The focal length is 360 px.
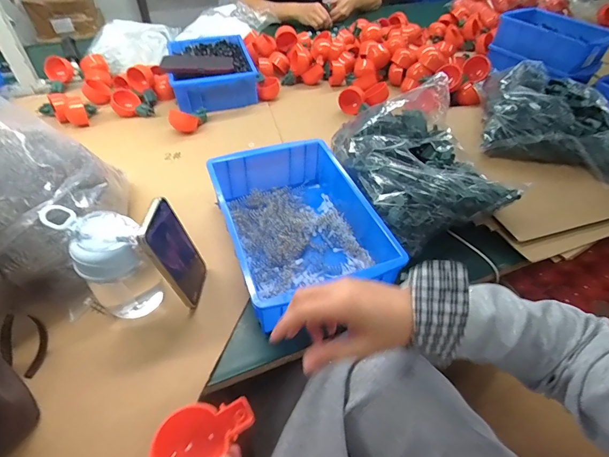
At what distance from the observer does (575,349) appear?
358 millimetres

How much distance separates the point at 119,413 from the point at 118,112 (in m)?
0.707

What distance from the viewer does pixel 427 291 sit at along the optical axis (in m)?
0.322

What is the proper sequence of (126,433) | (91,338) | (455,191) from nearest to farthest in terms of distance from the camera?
(126,433) < (91,338) < (455,191)

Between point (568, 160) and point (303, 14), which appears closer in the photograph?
point (568, 160)

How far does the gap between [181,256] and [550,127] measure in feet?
2.371

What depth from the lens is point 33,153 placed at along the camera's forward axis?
1.503 ft

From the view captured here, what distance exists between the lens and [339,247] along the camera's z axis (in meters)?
0.568

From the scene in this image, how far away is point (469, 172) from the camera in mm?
609

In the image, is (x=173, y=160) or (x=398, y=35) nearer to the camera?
(x=173, y=160)

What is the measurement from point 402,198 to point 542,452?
442mm

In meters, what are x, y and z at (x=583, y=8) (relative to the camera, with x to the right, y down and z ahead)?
(1.302, -1.027, 1.698)

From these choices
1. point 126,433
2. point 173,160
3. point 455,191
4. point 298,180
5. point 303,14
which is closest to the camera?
point 126,433

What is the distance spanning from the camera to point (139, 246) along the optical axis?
40.3cm

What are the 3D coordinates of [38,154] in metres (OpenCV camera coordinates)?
(-0.338, -0.094, 0.462)

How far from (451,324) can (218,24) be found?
3.977ft

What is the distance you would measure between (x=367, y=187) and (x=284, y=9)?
98.9 cm

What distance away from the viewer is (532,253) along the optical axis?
0.565 m

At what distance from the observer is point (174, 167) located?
736 mm

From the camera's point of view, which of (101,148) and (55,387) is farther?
(101,148)

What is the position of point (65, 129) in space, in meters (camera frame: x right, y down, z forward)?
(-0.525, -0.216, 0.798)

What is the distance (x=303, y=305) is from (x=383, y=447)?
219mm

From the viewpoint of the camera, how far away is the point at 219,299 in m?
0.511
